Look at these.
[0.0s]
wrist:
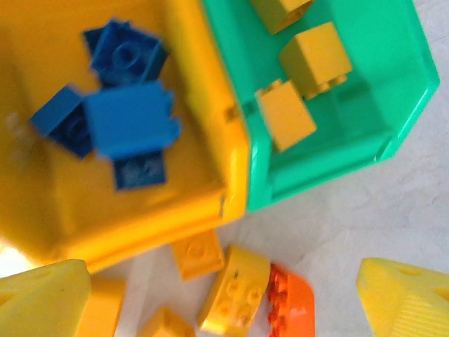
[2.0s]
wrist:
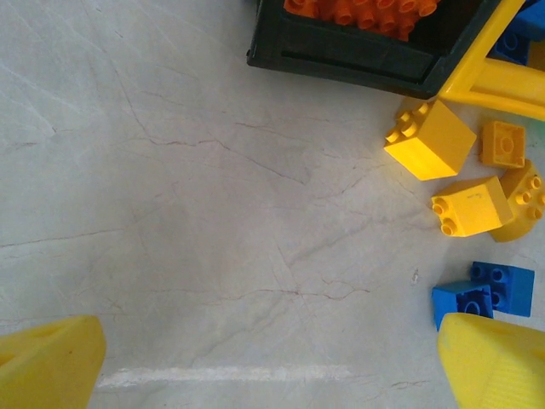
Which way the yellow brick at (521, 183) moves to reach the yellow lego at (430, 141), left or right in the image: left.
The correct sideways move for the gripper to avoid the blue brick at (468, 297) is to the left.
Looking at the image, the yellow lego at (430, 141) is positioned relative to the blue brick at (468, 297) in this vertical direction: up.
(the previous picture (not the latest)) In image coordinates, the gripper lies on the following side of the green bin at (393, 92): left.
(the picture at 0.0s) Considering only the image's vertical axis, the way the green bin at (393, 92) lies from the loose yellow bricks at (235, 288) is up.
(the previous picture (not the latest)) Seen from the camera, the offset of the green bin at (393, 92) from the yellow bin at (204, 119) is 12.0 centimetres right, 2.2 centimetres up and 2.0 centimetres forward.
